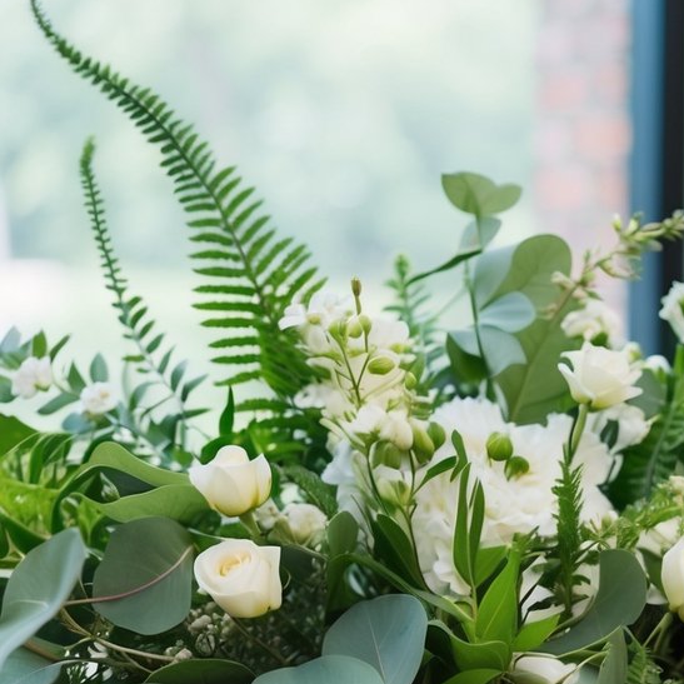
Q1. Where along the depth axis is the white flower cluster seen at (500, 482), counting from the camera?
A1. 37.7 inches

